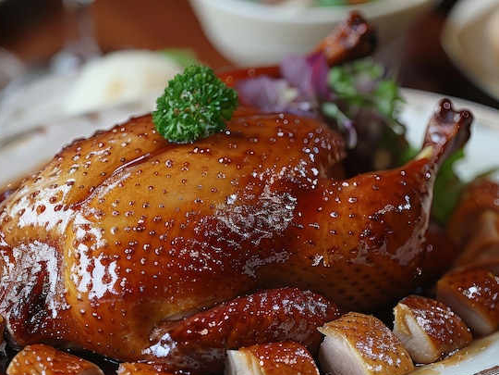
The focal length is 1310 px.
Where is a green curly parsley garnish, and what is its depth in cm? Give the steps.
Position in the image: (194, 106)
Opposite edges: (157, 130), (226, 85)
Apparent span = √((226 − 157)² + (130 − 85)²) = 82 px
Actual span ≈ 4.4 cm
Distance = focal length × actual span / apparent span = 1310 × 4.4 / 82 = 70.3 cm
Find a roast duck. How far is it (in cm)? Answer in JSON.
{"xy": [211, 237], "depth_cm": 66.8}
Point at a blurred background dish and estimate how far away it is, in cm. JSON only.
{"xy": [89, 90], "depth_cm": 96.8}
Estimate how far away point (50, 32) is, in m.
1.151
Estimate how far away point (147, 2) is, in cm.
118.1
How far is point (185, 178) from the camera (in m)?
0.674
